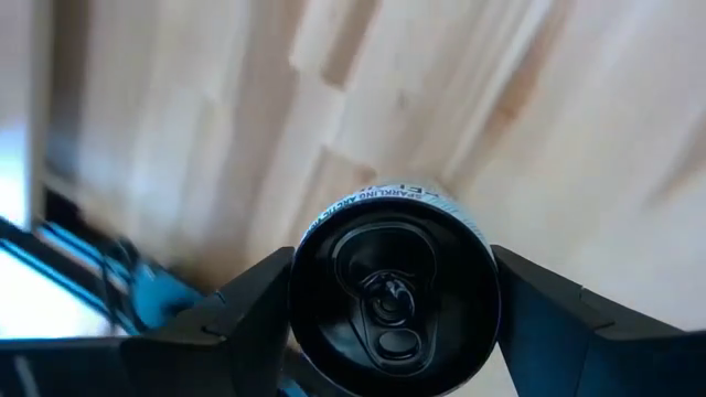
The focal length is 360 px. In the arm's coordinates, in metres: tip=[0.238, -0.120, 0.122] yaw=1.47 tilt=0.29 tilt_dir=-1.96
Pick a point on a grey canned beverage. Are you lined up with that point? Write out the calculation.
Grey canned beverage: pixel (395, 290)
Going straight down, the gripper lands at: (388, 264)
Offset right in the picture ≈ 0.006 m
Offset up in the picture ≈ 0.004 m
Picture right, in the arm's axes = (cos(yaw), sin(yaw)) = (cos(1.47), sin(1.47)) = (0.101, 0.995)
Picture up, in the arm's axes = (-sin(yaw), cos(yaw)) = (-0.995, 0.101)
Move = offset right * picture right + offset up * picture up = 0.006 * (0.101, 0.995) + 0.004 * (-0.995, 0.101) = (-0.003, 0.006) m
New position = tip + move = (0.238, -0.120) + (-0.003, 0.006) = (0.235, -0.114) m
Length of the move = sqrt((-0.003)^2 + 0.006^2) = 0.007 m
Lined up (within 0.02 m)? 0.007 < 0.02, so yes
